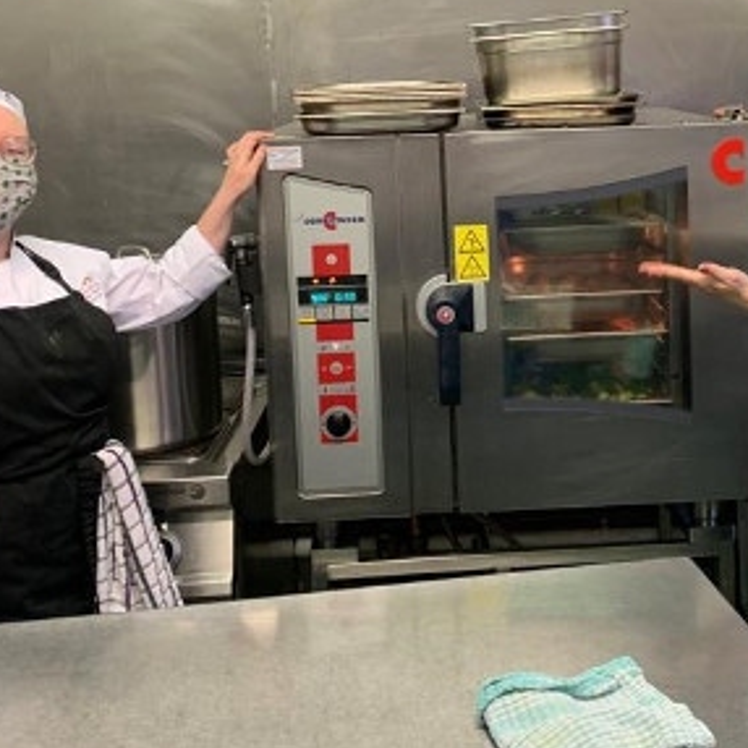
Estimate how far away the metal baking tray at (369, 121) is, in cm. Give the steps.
Edges: (302, 126), (460, 121)
Physical size ≈ 30.0 cm
Size in pixels = √((460 − 302)² + (126 − 121)²) = 158 px
Focal length ≈ 1260 px
Depth = focal length × physical size / size in pixels = 1260 × 30.0 / 158 = 239.2 cm
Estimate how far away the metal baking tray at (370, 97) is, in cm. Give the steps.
Edges: (293, 97), (467, 93)
Physical size ≈ 33.3 cm
Size in pixels = √((467 − 293)² + (97 − 93)²) = 174 px
Depth = focal length × physical size / size in pixels = 1260 × 33.3 / 174 = 241.1 cm
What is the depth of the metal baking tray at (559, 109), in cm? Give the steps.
Edges: (482, 120), (637, 108)
Physical size ≈ 29.8 cm
Size in pixels = √((637 − 482)² + (120 − 108)²) = 155 px
Depth = focal length × physical size / size in pixels = 1260 × 29.8 / 155 = 242.2 cm
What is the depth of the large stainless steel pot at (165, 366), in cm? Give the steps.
Edges: (214, 295), (138, 456)
Physical size ≈ 34.0 cm
Size in pixels = √((214 − 138)² + (456 − 295)²) = 178 px
Depth = focal length × physical size / size in pixels = 1260 × 34.0 / 178 = 240.7 cm
